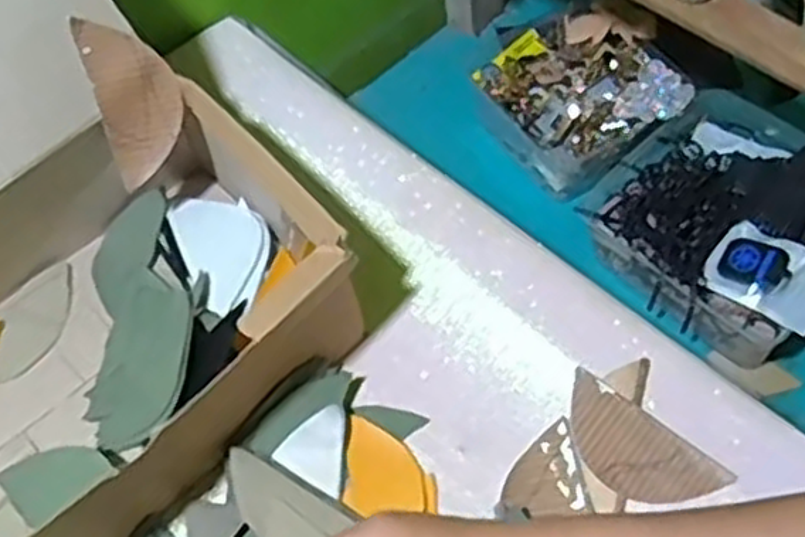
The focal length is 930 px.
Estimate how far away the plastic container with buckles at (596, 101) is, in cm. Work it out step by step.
Opposite edges: (503, 141), (656, 21)
True size ~ 17.9 cm
Size in the image = sqrt((656 - 503)**2 + (141 - 21)**2) = 194 px
Distance from the camera = focal length * true size / size in the image = 930 * 17.9 / 194 = 85.8 cm
